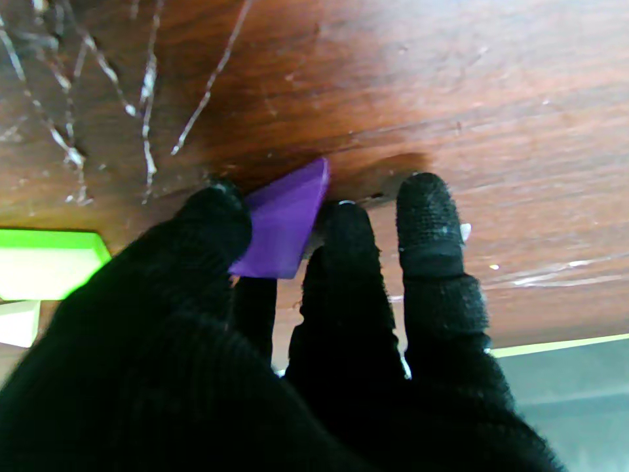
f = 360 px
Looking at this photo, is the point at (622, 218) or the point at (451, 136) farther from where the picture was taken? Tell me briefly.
Probably the point at (622, 218).
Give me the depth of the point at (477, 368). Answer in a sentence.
It's roughly 10.6 centimeters from the lens.
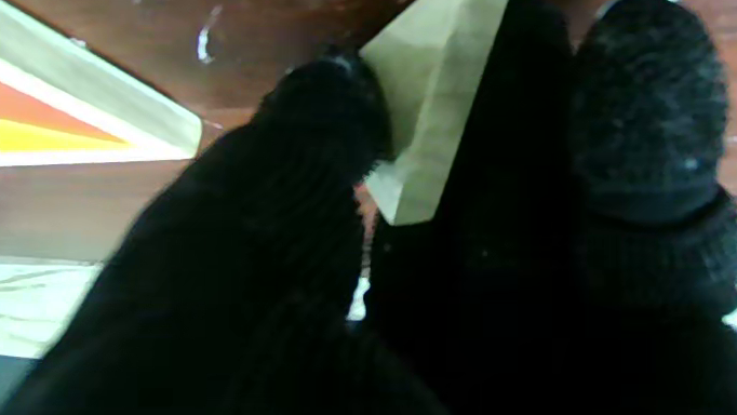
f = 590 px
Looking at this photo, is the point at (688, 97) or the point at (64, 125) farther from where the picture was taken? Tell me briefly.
Probably the point at (64, 125).
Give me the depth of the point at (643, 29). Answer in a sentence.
It's roughly 7.1 centimeters from the lens.
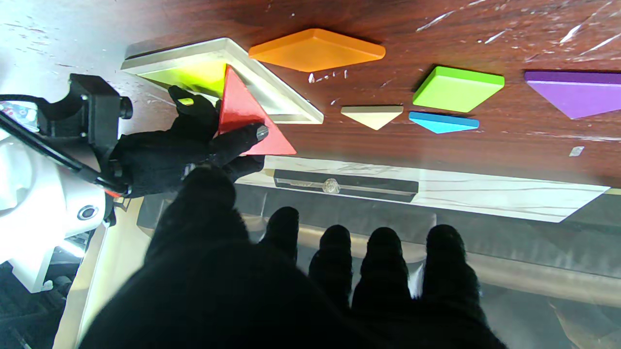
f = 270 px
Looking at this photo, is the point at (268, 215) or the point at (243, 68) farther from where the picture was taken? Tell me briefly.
Probably the point at (268, 215).
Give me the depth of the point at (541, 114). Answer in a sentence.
It's roughly 22.6 centimeters from the lens.
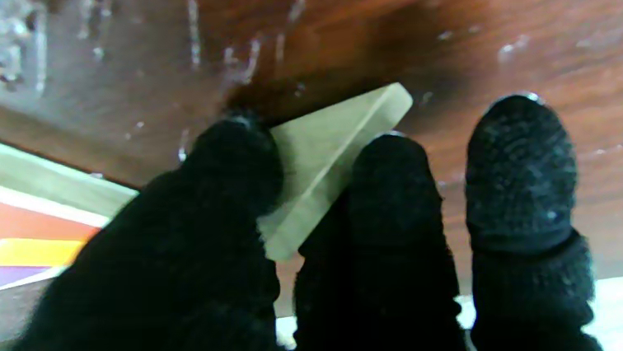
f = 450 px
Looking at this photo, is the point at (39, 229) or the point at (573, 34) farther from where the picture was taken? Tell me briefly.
Probably the point at (39, 229).
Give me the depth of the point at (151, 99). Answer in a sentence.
It's roughly 11.2 centimeters from the lens.
